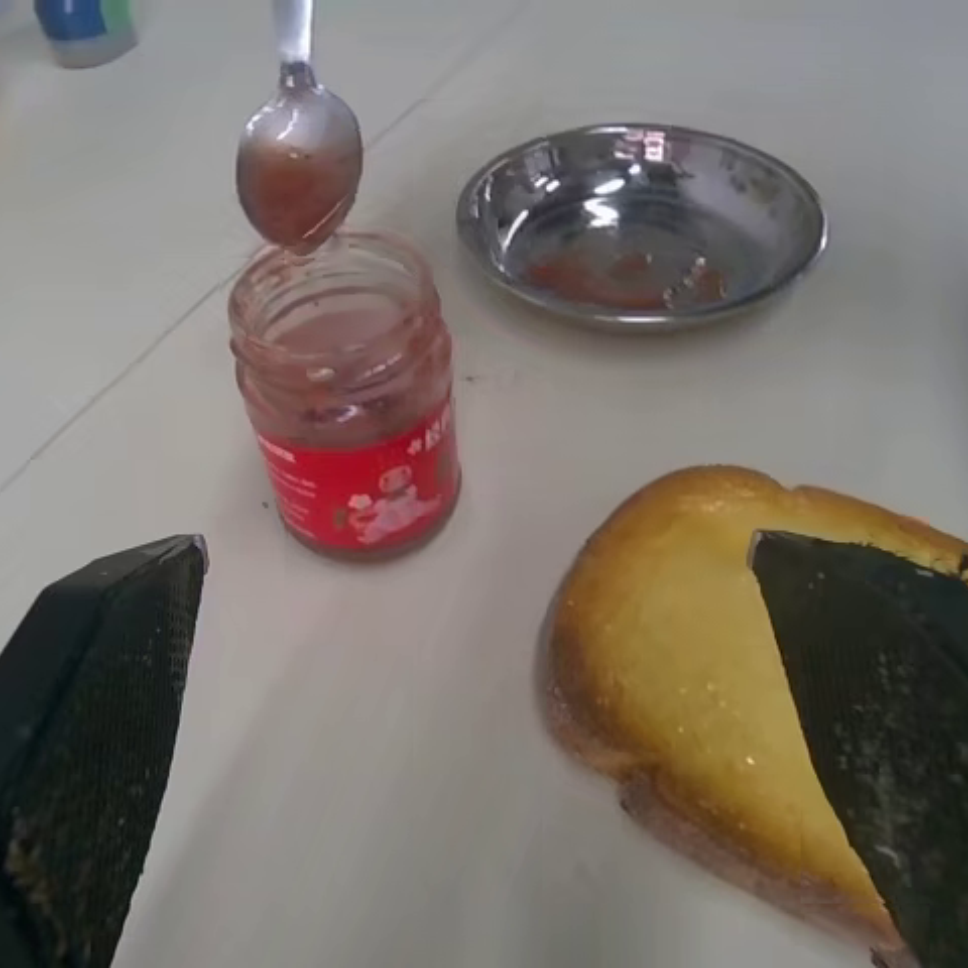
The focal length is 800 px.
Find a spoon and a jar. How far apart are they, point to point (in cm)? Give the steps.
Spoon: at (299, 162), depth ~ 17.0 cm
Jar: at (384, 372), depth ~ 18.8 cm
Difference across the image ~ 4.6 cm
Depth difference = 18.8 - 17.0 = 1.8 cm
Distance = sqrt(difference across the image**2 + depth difference**2) = sqrt(4.6**2 + 1.8**2) = 4.9 cm
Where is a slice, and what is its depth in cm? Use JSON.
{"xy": [666, 680], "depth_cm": 18.5}
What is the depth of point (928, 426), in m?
0.254
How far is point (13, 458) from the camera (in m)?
0.282
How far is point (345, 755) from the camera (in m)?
0.199
